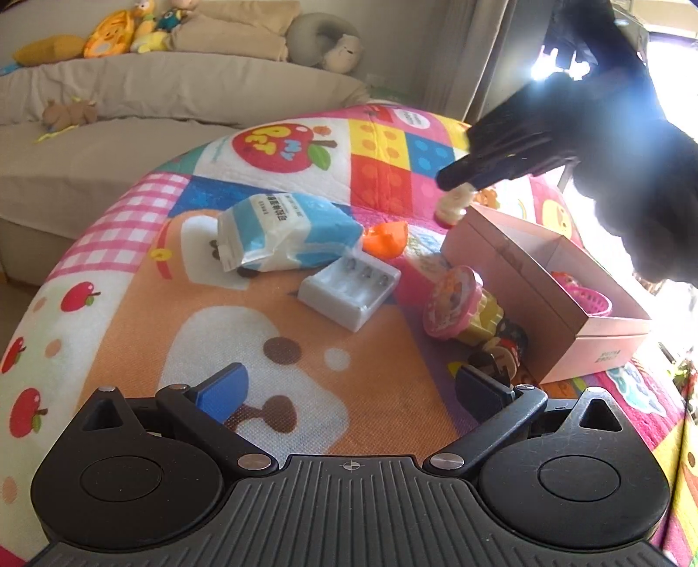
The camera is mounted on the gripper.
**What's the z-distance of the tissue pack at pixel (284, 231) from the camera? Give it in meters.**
Approx. 0.223 meters

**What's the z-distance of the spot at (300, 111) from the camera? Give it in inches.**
Approx. 40.3 inches

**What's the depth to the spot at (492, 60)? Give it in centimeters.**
Approx. 70.2 centimeters

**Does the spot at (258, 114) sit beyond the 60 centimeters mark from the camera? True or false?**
True

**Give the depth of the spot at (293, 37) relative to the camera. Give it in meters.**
Approx. 0.941 meters

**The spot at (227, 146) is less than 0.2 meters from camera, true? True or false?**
False

